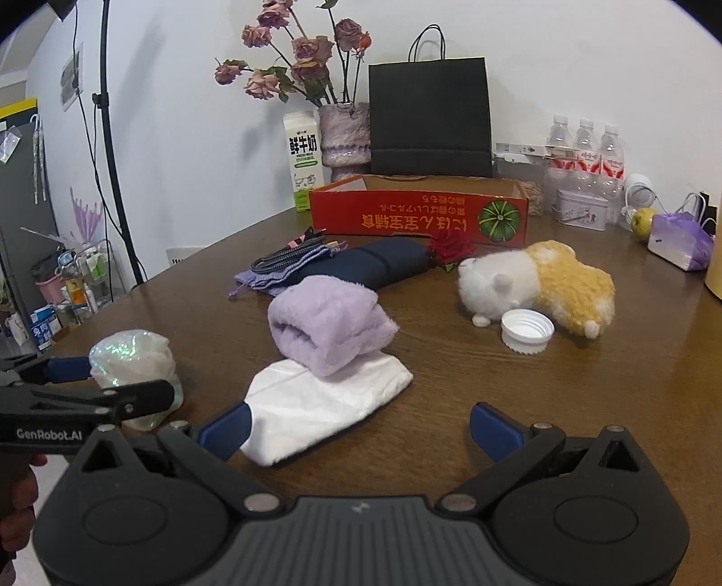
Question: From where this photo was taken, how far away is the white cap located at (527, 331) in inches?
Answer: The white cap located at (527, 331) sits about 8.7 inches away.

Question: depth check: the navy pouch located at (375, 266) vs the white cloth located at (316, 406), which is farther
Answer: It's the navy pouch.

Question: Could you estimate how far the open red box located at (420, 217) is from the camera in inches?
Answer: Its depth is about 17.7 inches.

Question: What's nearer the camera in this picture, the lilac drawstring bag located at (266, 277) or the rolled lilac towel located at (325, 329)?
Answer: The rolled lilac towel, by the look of it.

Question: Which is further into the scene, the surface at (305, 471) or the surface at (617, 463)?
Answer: The surface at (305, 471), it's more distant.

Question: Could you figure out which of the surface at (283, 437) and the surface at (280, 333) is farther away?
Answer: My answer is the surface at (280, 333).

